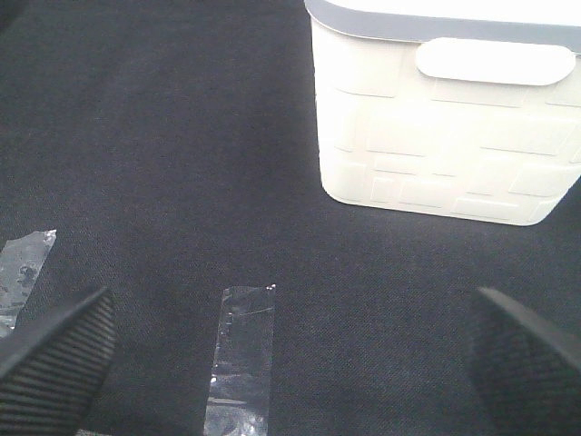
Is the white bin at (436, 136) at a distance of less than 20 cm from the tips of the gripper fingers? No.
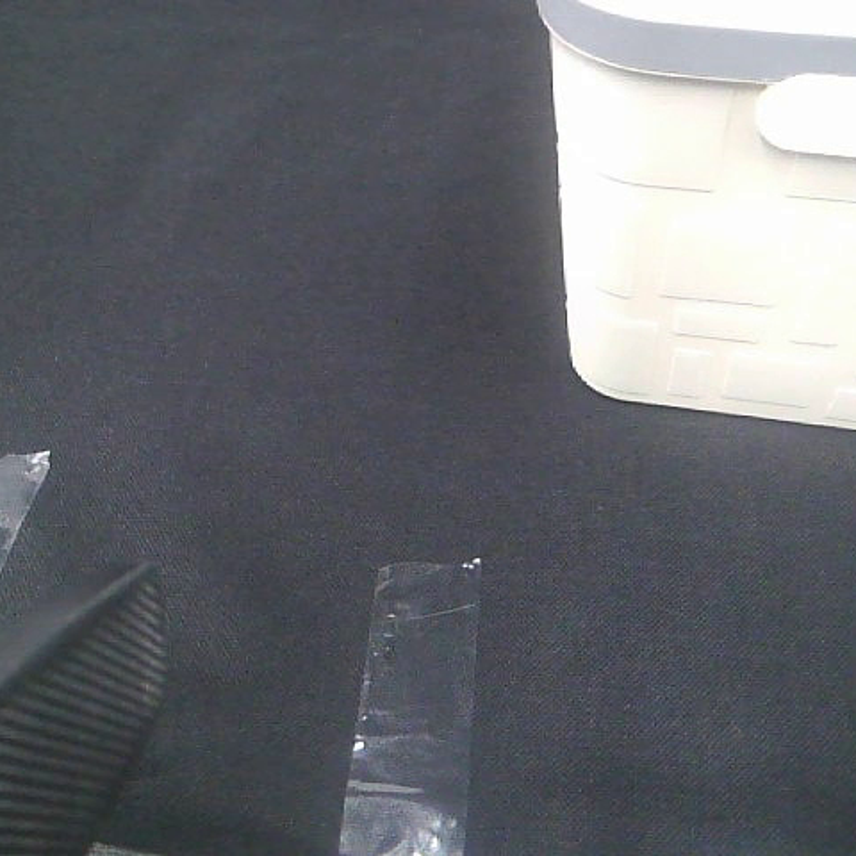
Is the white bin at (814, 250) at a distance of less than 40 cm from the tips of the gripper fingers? Yes.
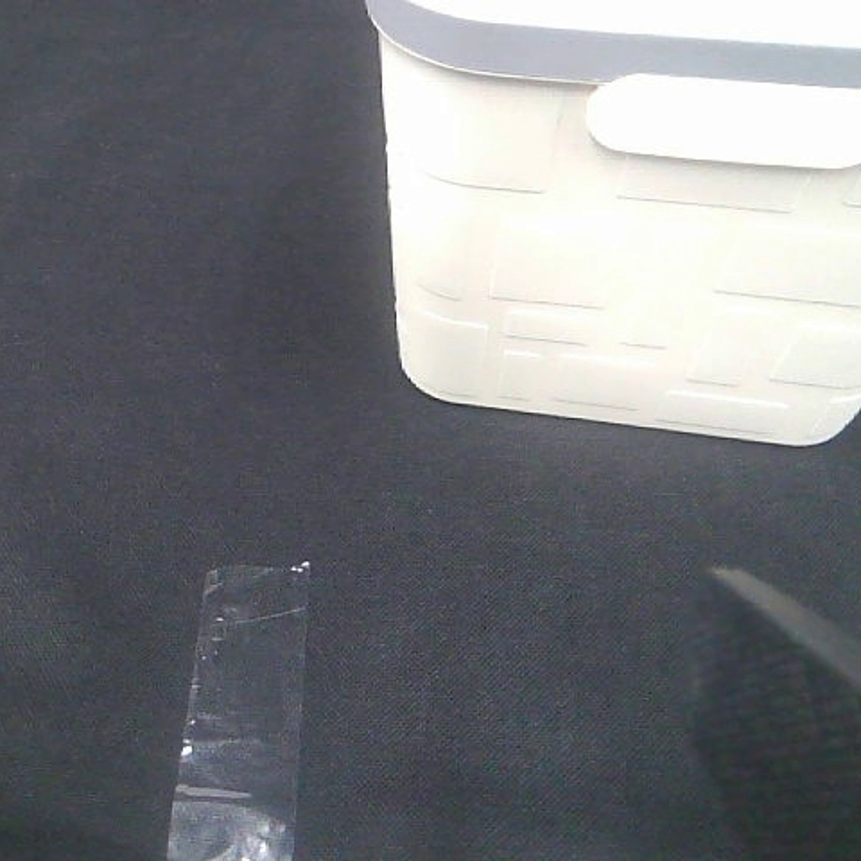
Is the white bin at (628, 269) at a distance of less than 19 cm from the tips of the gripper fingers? No.
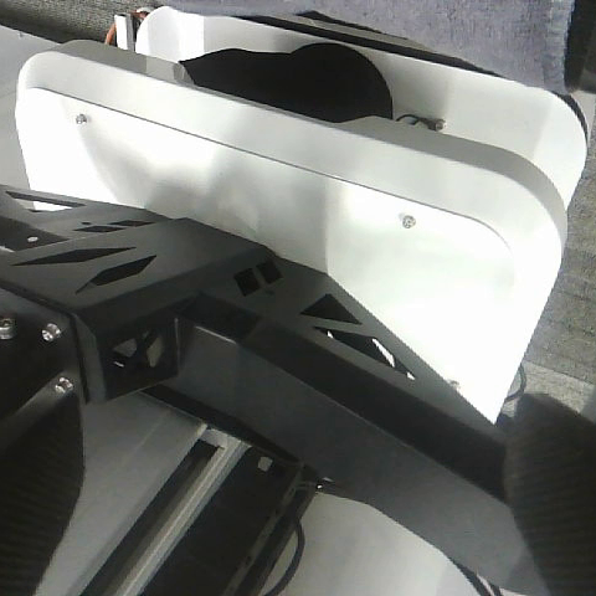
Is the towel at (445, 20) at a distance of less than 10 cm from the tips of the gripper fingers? No.
